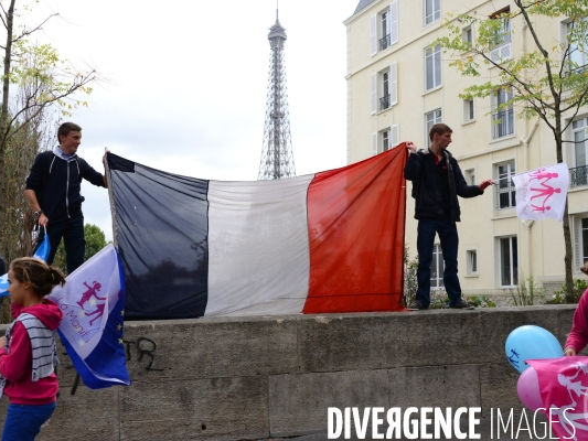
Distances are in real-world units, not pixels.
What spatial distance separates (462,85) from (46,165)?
86.0ft

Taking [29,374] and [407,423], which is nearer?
[29,374]

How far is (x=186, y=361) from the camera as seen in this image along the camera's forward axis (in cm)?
709

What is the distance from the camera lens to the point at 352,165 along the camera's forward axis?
336 inches

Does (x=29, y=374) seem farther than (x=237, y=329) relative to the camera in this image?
No

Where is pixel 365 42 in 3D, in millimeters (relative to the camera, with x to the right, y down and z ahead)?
(3665, -9107, 39522)

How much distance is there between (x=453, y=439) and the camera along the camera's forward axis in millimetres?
7036

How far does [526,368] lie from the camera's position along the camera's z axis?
5.75 m

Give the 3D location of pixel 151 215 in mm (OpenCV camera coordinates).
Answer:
(-1447, -50, 7833)

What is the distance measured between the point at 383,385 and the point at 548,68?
7.89 m

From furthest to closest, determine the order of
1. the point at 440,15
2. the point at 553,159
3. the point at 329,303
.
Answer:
the point at 440,15
the point at 553,159
the point at 329,303

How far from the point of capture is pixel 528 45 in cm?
2862

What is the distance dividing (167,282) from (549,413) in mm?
4027

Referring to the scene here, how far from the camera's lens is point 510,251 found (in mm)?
29976

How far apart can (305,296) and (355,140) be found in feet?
106

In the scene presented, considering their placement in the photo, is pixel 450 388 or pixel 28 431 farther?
pixel 450 388

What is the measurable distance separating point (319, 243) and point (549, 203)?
2.45 metres

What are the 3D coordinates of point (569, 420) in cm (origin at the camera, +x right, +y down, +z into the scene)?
(180, 131, 508)

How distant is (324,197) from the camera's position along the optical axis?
8490 mm

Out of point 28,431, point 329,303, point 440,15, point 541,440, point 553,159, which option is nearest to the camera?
point 28,431

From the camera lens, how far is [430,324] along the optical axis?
7.86 m

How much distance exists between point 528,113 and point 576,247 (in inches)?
483

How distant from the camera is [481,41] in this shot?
15.5 meters
